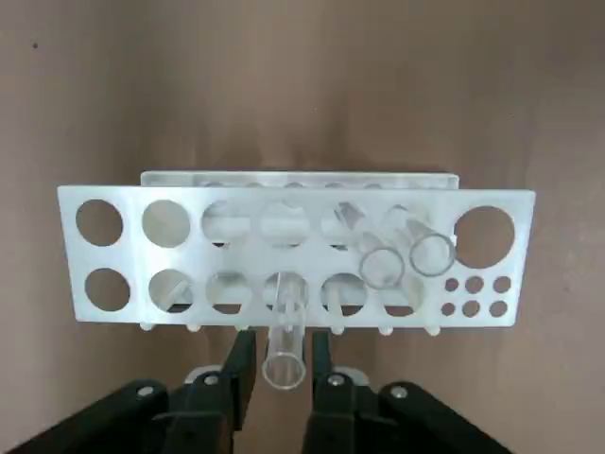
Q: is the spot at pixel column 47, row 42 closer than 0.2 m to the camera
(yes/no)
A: No.
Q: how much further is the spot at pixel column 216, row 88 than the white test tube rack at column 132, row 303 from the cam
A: 0.067 m.
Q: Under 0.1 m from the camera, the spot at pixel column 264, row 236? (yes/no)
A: No.
